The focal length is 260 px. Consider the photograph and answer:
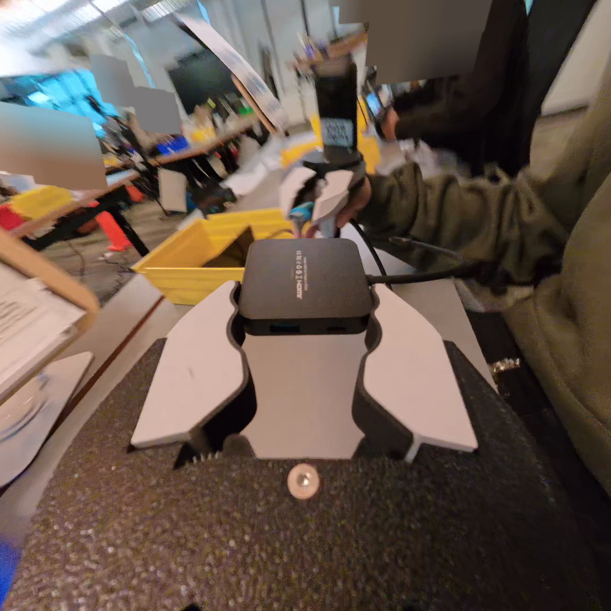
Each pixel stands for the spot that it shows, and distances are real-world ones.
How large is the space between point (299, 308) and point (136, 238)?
2702mm

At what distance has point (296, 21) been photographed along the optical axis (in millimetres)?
4530

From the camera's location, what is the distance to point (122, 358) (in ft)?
1.512

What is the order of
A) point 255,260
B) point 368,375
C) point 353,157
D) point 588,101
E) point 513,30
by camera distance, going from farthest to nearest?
point 588,101 > point 513,30 > point 353,157 > point 255,260 > point 368,375

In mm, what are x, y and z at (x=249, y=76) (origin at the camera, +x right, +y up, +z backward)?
(-229, 935, -1047)

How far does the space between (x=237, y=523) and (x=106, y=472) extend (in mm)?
32

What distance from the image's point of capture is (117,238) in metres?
3.036

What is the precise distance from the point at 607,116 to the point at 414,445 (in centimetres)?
37.4

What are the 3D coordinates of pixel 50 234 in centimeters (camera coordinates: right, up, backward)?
(-146.6, 41.1, -147.5)

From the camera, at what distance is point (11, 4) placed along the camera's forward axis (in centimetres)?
411.7

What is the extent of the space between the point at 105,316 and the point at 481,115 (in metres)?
1.188

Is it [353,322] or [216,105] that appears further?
[216,105]

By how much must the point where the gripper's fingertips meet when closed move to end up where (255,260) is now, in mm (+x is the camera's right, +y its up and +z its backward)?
(-25, 13, 10)

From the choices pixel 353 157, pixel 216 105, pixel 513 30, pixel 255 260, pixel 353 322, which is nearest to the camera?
pixel 353 322

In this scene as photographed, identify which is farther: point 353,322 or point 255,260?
point 255,260

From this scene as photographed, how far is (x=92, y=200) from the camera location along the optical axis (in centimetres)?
174.6

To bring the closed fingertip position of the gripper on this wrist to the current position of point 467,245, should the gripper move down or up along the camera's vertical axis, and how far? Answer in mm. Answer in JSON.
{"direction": "up", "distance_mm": 76}

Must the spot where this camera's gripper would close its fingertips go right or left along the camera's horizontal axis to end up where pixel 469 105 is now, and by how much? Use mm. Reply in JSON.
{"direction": "right", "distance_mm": 499}

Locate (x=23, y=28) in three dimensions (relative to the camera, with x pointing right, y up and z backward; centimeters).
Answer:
(-487.4, 478.1, -442.4)

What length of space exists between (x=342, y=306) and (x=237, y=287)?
0.049 meters

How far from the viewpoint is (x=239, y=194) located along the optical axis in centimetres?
98.0

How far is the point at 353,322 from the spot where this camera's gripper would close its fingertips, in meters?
0.042

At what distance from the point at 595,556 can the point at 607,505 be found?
0.130 feet

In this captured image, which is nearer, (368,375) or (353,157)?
(368,375)

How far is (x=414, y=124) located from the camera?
870 mm

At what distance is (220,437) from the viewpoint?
0.220 ft

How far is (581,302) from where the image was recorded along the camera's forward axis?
235mm
